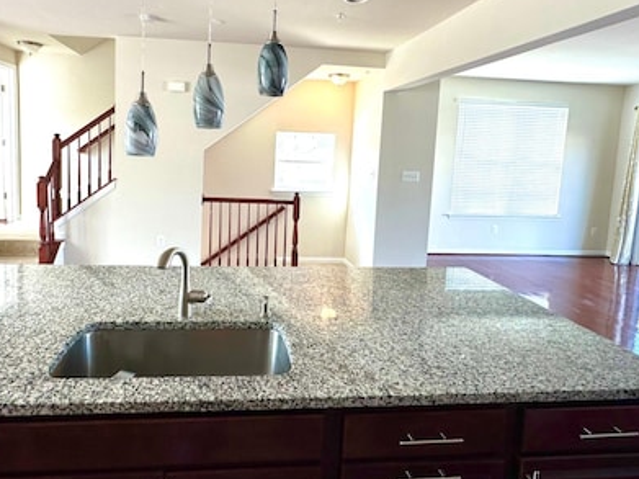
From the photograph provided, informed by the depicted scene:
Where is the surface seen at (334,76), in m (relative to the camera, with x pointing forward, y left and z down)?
(5.50, -0.17, -2.02)

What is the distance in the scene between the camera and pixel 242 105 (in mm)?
4797

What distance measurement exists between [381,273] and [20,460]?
1711 millimetres

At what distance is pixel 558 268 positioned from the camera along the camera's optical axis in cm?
683

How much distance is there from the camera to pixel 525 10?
2.76 metres

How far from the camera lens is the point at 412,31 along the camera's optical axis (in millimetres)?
4086

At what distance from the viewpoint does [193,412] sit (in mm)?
1171

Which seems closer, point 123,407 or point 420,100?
point 123,407

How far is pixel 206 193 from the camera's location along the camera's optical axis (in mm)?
6150

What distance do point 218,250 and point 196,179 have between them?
149cm

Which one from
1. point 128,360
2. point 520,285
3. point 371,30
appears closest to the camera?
point 128,360

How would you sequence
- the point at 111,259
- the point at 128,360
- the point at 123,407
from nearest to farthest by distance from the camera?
the point at 123,407, the point at 128,360, the point at 111,259

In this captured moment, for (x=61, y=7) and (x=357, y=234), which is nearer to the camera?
(x=61, y=7)

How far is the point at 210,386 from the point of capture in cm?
121

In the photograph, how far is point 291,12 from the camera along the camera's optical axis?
3474 mm

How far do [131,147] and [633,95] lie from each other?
789cm

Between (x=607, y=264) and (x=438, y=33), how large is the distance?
5120 mm

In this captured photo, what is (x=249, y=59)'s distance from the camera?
4722mm

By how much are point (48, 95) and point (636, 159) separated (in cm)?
822

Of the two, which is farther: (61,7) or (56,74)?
(56,74)

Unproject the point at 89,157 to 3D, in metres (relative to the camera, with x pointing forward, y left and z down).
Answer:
(5.13, 2.77, -0.98)

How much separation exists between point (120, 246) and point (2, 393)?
397 cm

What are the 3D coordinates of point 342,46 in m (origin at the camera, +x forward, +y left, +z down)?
(4.74, -0.23, -2.07)
